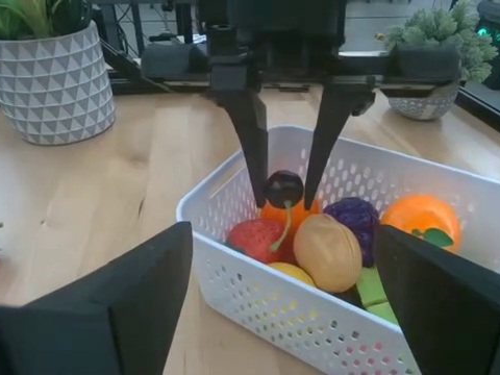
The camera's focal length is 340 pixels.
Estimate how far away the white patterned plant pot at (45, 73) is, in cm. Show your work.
Actual span ≈ 12.4 cm
Edges: (38, 40), (47, 144)
Apparent span = √((47 - 38)² + (144 - 40)²) = 104 px
Distance = focal length · actual span / apparent span = 340 · 12.4 / 104 = 40.5 cm
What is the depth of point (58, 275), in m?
0.267
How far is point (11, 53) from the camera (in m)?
0.352
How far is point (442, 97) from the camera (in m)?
0.458
